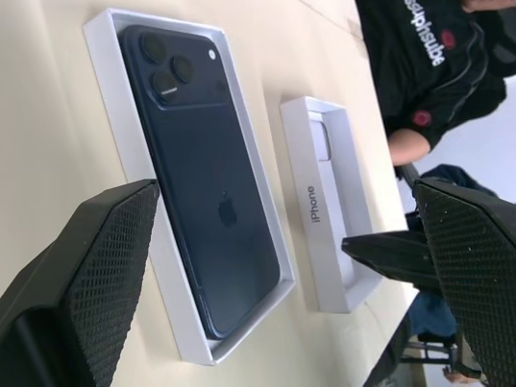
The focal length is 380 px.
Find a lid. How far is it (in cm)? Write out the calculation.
Pixel: (325, 215)
Edge pixels: (313, 98), (354, 309)
Apparent size = √((354 - 313)² + (309 - 98)²) = 215 px
Physical size ≈ 18.1 cm
Depth = focal length · physical size / apparent size = 380 · 18.1 / 215 = 32.0 cm
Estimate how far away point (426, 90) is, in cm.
96.4
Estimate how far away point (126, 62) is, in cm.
17.2
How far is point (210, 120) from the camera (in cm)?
21.0
